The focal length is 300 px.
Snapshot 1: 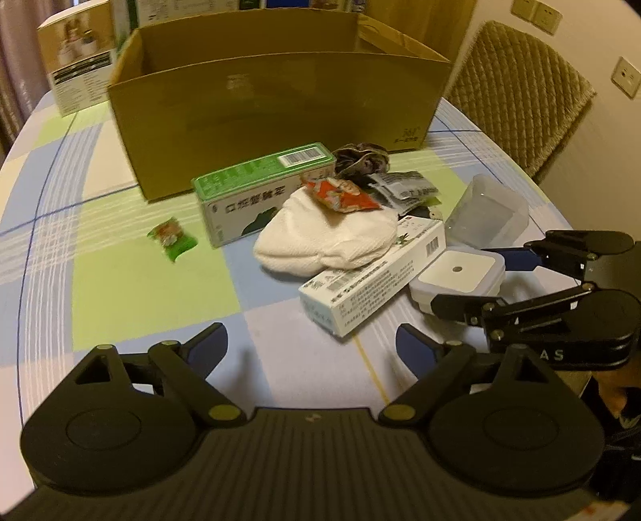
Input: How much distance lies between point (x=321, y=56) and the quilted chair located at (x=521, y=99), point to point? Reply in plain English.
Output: Around 30.9 inches.
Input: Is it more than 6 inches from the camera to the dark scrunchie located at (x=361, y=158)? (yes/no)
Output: Yes
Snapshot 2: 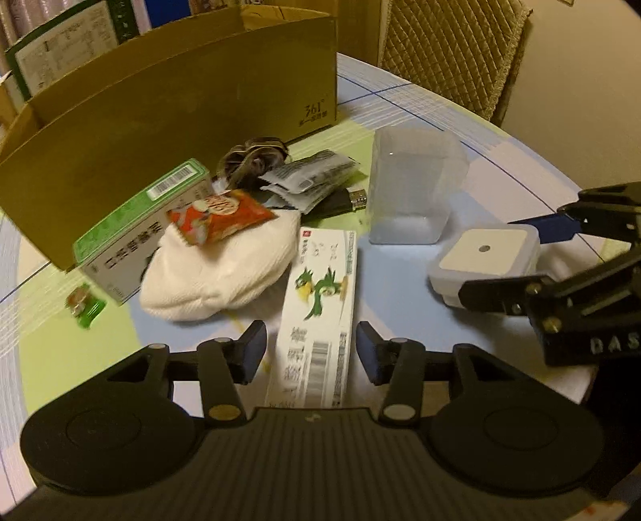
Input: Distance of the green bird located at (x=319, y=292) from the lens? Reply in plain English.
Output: 6.4 inches from the camera.
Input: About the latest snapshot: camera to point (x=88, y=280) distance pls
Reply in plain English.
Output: Around 8.4 inches.
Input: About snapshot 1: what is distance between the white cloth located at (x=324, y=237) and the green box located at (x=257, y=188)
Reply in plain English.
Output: ~2.5 inches
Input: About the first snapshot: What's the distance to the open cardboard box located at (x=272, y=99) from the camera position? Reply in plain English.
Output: Approximately 8.9 inches.
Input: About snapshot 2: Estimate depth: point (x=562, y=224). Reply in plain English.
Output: Somewhere near 5.4 inches.
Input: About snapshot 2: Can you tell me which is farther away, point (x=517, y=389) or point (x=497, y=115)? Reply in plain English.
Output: Point (x=497, y=115), by depth.
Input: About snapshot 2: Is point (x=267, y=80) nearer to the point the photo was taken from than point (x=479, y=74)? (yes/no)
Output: Yes
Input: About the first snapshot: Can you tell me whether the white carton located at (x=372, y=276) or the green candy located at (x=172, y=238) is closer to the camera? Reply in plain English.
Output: The white carton.
